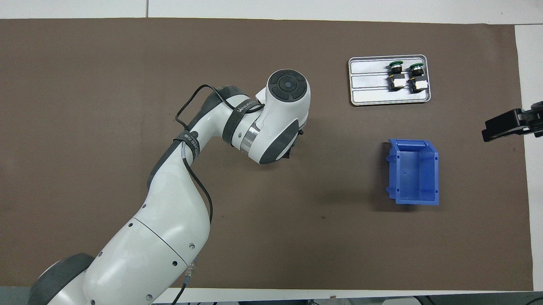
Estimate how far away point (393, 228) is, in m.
0.838
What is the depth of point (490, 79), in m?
0.879
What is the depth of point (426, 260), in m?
0.827
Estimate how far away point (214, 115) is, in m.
0.531
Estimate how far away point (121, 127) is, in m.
0.849
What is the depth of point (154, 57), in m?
0.876
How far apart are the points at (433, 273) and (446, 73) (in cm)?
59.1
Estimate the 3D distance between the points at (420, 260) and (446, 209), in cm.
16.5
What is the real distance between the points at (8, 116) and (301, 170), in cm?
87.8
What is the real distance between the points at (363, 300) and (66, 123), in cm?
117.2
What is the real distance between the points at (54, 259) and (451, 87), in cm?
125.7
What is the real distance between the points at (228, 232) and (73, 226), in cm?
43.8
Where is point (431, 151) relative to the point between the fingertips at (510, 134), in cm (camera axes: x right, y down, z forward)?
1.7, 3.1, 28.5
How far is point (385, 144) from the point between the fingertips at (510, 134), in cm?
35.1
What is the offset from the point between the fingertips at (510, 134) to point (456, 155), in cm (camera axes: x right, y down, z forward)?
11.9, 4.0, 33.7
